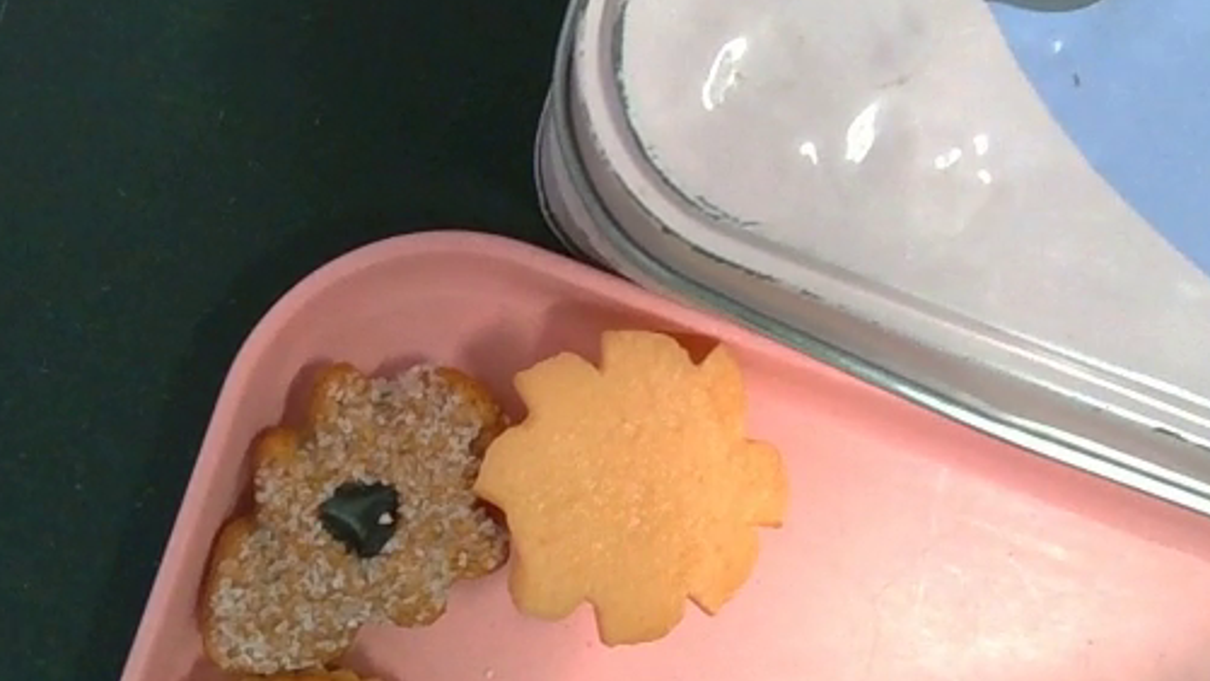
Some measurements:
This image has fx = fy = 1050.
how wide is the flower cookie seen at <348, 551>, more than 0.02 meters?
yes
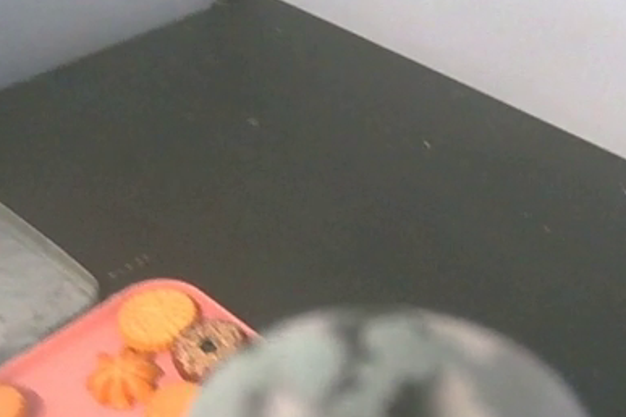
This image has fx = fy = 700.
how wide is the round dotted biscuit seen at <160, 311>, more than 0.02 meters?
yes
